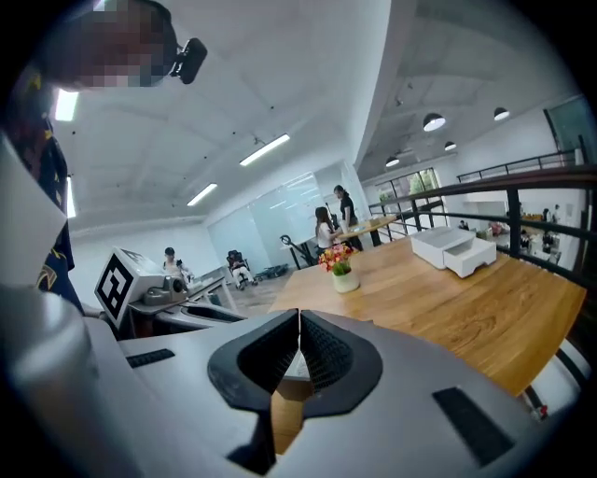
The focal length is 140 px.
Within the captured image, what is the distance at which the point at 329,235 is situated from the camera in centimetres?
207.1

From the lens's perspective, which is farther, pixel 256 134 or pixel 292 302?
pixel 256 134

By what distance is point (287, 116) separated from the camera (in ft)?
8.370

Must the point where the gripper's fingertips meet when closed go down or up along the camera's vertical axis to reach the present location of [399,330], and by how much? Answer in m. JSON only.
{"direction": "down", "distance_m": 0.171}

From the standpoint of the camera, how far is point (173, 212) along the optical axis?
3426mm

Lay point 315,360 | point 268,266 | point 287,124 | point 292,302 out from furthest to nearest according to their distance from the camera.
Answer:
point 268,266 > point 287,124 > point 292,302 > point 315,360

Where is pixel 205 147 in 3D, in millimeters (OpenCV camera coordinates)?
(-2184, -2172, 2606)

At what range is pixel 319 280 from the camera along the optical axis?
0.762 metres

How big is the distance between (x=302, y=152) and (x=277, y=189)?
122.3 centimetres

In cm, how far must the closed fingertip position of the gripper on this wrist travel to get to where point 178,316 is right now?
11.7

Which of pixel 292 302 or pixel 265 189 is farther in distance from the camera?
pixel 265 189

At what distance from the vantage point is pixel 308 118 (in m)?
2.699

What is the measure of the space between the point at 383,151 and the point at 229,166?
5360 millimetres

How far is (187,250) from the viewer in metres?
3.814

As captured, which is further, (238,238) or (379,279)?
(238,238)

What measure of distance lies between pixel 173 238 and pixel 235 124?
12.043 feet

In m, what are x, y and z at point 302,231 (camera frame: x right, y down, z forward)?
(0.108, -0.225, 3.781)

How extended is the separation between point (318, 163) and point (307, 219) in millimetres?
1497

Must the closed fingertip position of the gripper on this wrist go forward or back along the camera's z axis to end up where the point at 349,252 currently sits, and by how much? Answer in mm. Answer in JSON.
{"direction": "forward", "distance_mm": 442}

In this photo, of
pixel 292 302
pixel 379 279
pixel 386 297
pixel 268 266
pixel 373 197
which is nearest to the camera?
pixel 386 297

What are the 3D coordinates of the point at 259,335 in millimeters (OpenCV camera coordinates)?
(-21, 52, 66)

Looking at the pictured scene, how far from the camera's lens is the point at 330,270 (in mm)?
502

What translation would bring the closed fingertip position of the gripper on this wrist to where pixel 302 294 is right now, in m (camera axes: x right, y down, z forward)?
(0.027, 0.222, 0.568)

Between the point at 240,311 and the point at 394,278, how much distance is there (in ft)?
9.100

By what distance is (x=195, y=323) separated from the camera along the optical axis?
0.343 feet

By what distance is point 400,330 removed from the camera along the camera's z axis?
0.266m

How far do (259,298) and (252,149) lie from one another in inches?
144.82
